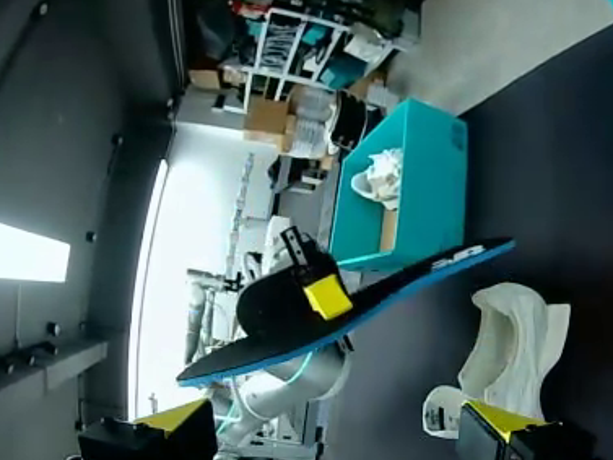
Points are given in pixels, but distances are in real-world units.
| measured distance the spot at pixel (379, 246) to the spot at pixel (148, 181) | 466.0 centimetres |
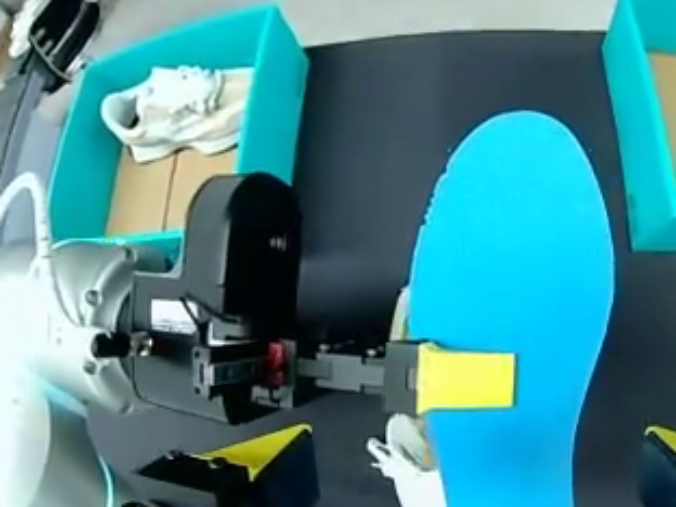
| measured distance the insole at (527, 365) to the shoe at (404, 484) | 32.8 centimetres |
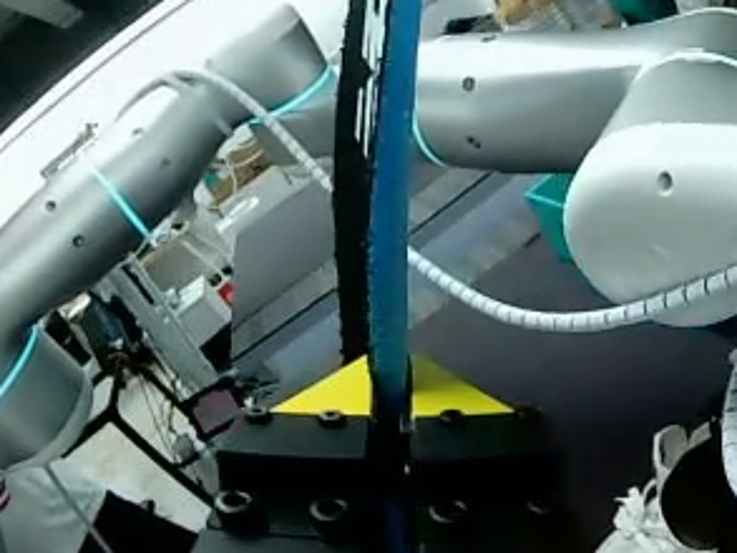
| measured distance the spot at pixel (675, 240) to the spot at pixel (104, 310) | 252.4 centimetres |
